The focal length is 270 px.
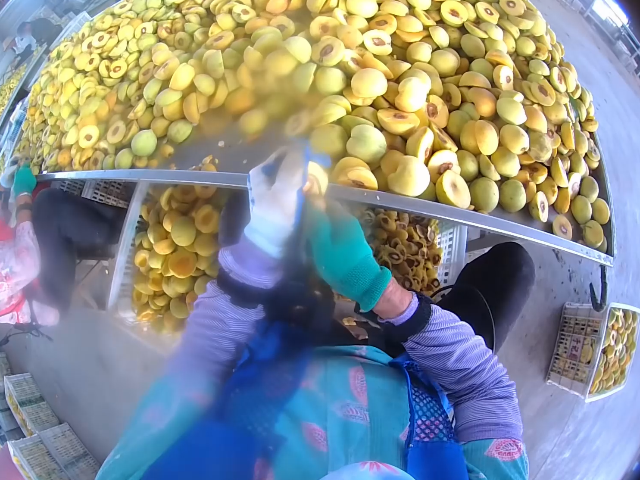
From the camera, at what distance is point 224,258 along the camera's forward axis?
0.905 feet

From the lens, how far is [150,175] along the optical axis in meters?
0.407

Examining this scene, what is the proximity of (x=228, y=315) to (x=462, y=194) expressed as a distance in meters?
0.378

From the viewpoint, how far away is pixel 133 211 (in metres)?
0.602

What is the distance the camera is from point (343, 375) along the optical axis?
25.4 cm

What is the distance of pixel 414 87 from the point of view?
1.212 ft

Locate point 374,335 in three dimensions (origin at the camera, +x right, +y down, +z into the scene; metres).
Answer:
(0.091, 0.153, 0.405)

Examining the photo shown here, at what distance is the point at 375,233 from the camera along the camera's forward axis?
613mm

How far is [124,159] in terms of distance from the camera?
17.06 inches

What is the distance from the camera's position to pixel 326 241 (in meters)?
0.258

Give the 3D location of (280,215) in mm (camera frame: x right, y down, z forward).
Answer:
(-39, -24, 259)

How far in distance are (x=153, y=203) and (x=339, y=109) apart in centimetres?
55.7

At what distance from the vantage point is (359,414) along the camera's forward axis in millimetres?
209

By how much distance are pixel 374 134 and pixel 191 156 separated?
344 millimetres

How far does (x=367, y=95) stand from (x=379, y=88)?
24 millimetres

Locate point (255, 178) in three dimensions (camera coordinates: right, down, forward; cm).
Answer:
(-6.5, -6.3, 26.2)
